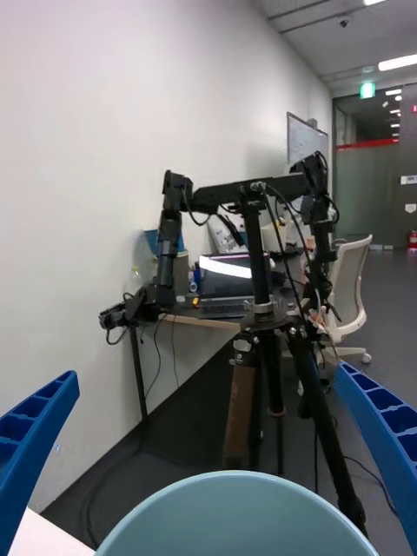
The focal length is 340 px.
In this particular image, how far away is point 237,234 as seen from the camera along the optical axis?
97.47 inches

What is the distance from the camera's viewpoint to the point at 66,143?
4.513ft

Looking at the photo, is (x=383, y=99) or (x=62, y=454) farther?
(x=383, y=99)

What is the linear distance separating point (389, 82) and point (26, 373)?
646.3cm

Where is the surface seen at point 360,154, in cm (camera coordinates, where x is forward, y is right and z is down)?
(600.2, 274.9, -224.4)

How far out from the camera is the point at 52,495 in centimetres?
138.3

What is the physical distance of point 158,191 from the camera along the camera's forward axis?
1902 mm

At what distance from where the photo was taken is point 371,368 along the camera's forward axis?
232.7 centimetres

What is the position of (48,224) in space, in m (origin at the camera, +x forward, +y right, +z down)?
(1.318, -0.608, -0.218)

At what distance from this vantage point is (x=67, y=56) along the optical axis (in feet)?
4.468

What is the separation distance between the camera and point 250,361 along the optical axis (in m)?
0.674

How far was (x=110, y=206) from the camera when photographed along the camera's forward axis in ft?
5.250

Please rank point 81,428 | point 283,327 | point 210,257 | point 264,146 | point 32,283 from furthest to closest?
point 264,146
point 210,257
point 81,428
point 32,283
point 283,327

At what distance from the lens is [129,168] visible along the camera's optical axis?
1.695 metres

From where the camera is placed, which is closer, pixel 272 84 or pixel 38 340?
pixel 38 340

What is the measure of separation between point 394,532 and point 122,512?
1.031 metres

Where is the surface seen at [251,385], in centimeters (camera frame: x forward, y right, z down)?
(67.4, 9.2, 20.6)

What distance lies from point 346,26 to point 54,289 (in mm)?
4220

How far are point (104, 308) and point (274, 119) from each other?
2826 millimetres

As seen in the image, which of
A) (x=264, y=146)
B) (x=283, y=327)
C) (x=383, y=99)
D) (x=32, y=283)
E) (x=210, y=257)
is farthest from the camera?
(x=383, y=99)

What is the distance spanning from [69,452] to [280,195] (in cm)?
140.1

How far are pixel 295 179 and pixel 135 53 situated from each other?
1505 millimetres

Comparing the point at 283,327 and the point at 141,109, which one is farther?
the point at 141,109
